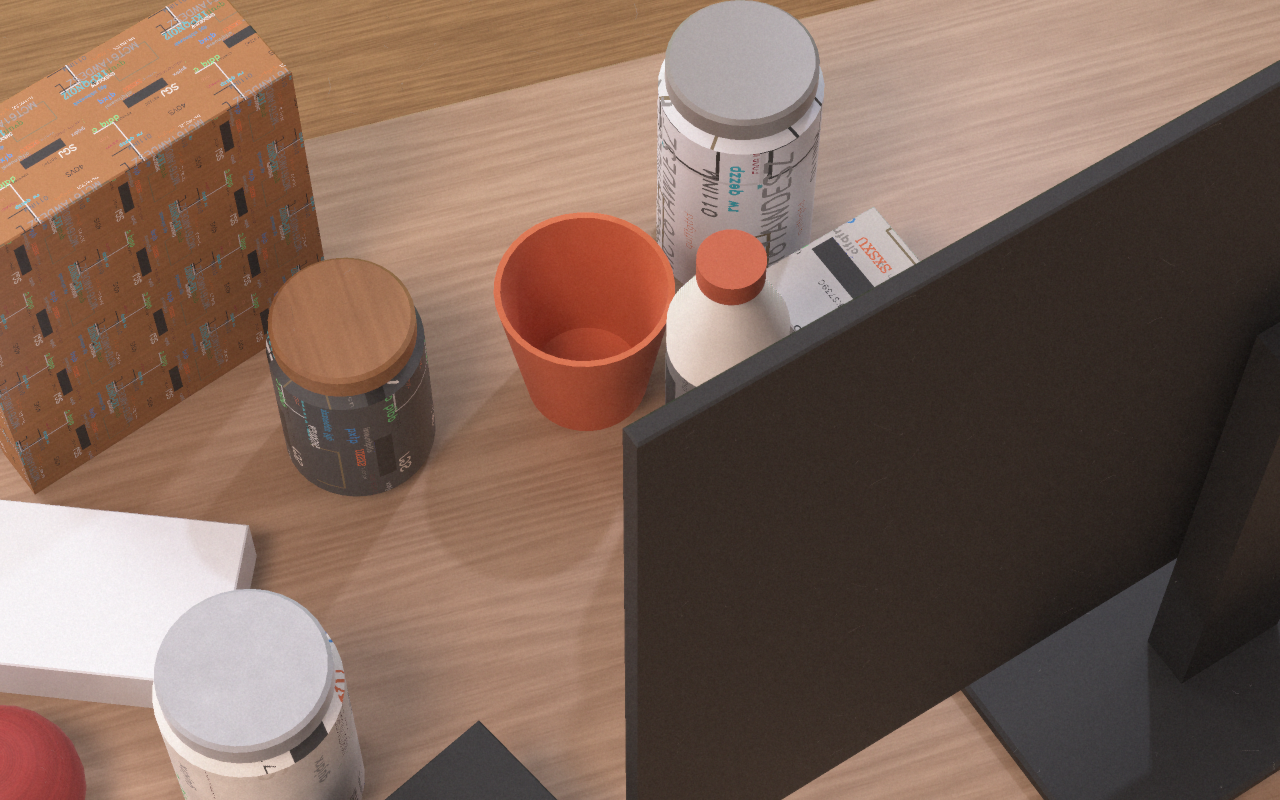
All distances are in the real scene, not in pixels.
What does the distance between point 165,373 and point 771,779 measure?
14.75 inches

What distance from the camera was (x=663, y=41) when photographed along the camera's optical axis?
2340mm

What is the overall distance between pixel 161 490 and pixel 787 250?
0.317m

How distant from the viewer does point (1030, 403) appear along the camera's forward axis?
40.03 inches

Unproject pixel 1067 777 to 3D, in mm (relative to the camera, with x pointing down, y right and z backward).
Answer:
(167, 189, -1294)

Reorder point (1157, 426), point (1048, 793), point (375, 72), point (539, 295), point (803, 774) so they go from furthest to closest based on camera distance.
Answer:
point (375, 72) > point (539, 295) > point (1048, 793) > point (803, 774) > point (1157, 426)

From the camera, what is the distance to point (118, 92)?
1.251 metres

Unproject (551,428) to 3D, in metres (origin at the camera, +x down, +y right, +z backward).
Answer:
(0.014, -0.042, -1.392)

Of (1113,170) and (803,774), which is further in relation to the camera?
(803,774)

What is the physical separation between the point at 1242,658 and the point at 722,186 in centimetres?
31.7

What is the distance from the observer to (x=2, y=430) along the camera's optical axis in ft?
4.401

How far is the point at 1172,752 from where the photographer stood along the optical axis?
130.0 centimetres

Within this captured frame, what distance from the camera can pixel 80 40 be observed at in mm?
2340

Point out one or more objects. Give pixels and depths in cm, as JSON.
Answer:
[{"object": "cup", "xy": [584, 315], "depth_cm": 140.8}]

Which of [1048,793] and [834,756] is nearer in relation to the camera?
[834,756]

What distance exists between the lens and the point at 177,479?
1.378 m

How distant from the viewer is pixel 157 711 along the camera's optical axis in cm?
120.2

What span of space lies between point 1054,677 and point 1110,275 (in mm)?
388
